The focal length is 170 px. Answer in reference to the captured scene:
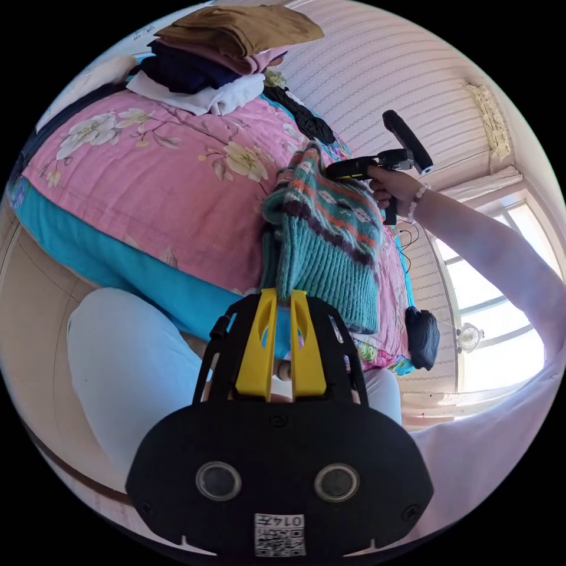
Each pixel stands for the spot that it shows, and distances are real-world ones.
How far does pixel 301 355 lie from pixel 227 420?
43 mm

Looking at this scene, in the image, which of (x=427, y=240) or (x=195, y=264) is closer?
(x=195, y=264)

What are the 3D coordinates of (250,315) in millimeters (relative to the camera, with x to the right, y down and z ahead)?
(-20, 15, 96)

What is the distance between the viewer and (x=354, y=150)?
5.217ft

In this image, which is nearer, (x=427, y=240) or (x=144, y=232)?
(x=144, y=232)

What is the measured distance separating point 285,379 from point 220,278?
3.046ft

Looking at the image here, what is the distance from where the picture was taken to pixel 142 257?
0.162 meters

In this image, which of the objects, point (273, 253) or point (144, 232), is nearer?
point (144, 232)

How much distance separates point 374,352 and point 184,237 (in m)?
0.616

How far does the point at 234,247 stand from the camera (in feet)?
0.772

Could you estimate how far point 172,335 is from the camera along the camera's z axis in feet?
0.571

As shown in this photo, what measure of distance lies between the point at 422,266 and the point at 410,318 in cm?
148.8

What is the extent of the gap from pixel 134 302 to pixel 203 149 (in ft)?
0.933

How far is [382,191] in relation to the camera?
0.255 meters

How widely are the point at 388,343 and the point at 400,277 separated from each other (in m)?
0.713

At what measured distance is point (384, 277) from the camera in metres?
0.668

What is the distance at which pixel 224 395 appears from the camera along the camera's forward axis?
0.057 m

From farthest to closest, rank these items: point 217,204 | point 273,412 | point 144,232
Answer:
1. point 217,204
2. point 144,232
3. point 273,412

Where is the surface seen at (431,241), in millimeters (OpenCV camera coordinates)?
(2084, -689, 1759)

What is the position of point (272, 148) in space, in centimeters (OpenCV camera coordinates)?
(-3.4, -39.8, 36.8)

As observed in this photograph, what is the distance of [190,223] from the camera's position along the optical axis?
0.197 meters

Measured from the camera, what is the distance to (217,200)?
0.227 m

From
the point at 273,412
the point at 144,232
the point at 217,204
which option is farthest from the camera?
the point at 217,204
